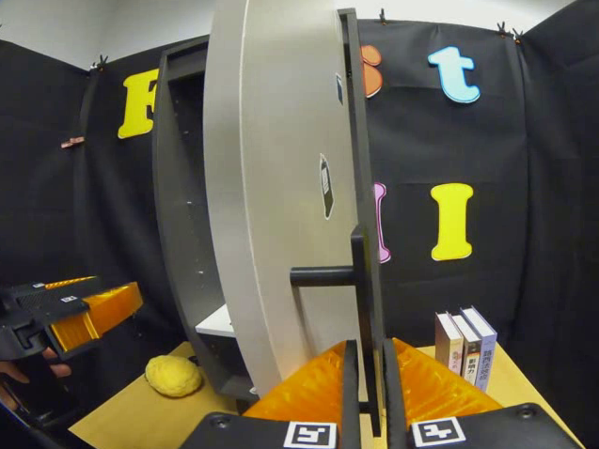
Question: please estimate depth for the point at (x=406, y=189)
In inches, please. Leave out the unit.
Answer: 10.0

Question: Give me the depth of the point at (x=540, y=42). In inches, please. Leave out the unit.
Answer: 6.9

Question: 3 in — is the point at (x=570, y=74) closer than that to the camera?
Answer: no

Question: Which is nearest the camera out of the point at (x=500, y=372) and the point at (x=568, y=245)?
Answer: point at (x=500, y=372)

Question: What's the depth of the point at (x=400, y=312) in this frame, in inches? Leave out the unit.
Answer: 10.8

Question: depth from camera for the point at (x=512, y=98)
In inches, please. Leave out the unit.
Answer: 8.9

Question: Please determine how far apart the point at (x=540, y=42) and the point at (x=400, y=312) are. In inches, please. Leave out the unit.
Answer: 13.7

